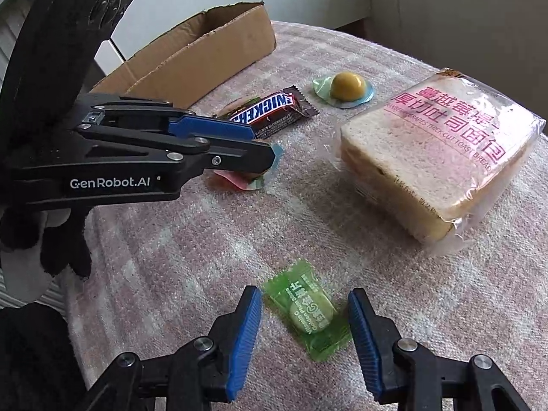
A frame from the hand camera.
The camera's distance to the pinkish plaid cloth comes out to 101 mm.
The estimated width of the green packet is 24 mm.
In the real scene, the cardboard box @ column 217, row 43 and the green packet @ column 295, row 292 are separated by 240 mm, point to point.
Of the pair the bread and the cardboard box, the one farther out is the cardboard box.
